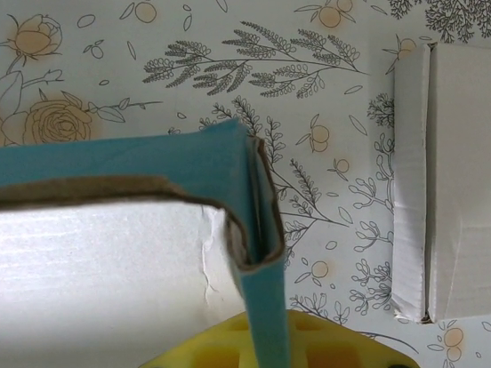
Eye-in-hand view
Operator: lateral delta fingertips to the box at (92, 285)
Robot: 6.8 centimetres left
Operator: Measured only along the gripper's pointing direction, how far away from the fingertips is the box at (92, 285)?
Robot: about 3.3 centimetres
